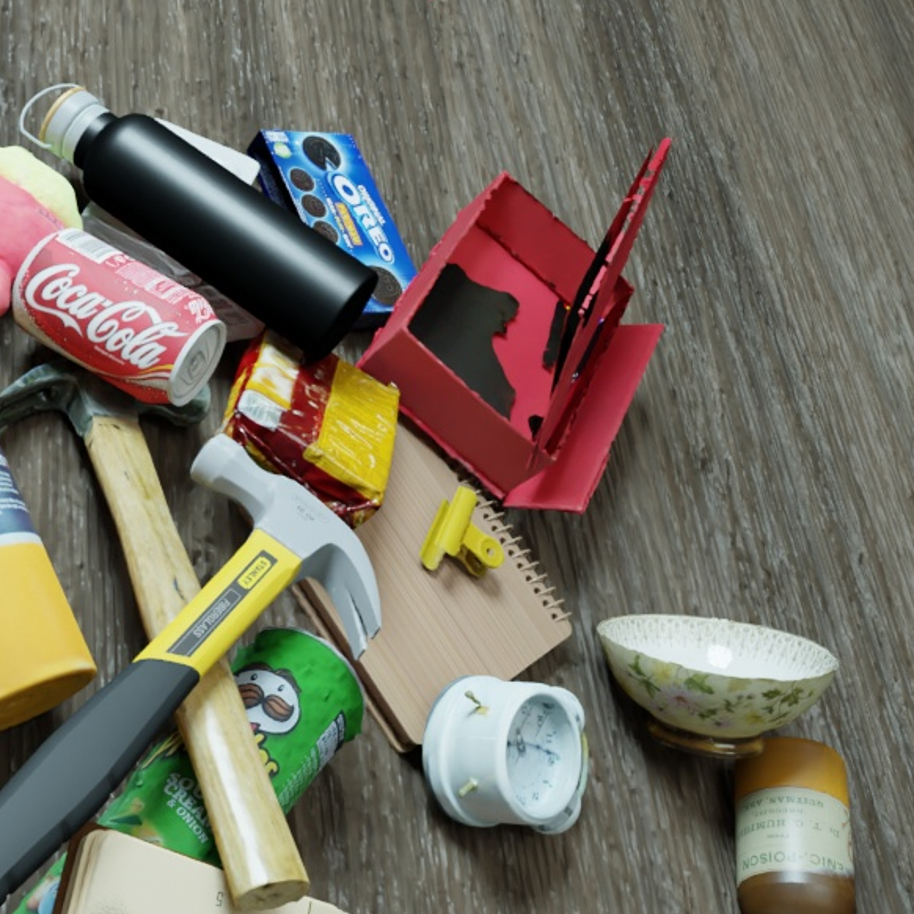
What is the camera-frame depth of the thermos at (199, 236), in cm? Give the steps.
Edge pixels: (36, 94), (353, 325)
True span across the view ~ 22.8 cm
Apparent span = sqrt((353 - 36)**2 + (325 - 94)**2) = 392 px
Focal length ~ 1440 px
Distance from the camera = focal length * true span / apparent span = 1440 * 22.8 / 392 = 83.8 cm
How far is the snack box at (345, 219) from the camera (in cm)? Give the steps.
Edge pixels: (258, 132), (386, 320)
True span across the view ~ 15.4 cm
Apparent span = sqrt((386 - 258)**2 + (320 - 132)**2) = 227 px
Distance from the camera = focal length * true span / apparent span = 1440 * 15.4 / 227 = 97.7 cm
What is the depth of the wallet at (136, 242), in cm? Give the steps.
Edge pixels: (202, 135), (136, 259)
True span across the view ~ 8.8 cm
Apparent span = sqrt((202 - 136)**2 + (259 - 135)**2) = 140 px
Distance from the camera = focal length * true span / apparent span = 1440 * 8.8 / 140 = 90.5 cm
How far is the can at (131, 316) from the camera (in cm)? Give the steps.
Edge pixels: (20, 265), (213, 373)
True span across the view ~ 11.9 cm
Apparent span = sqrt((213 - 20)**2 + (373 - 265)**2) = 221 px
Distance from the camera = focal length * true span / apparent span = 1440 * 11.9 / 221 = 77.5 cm
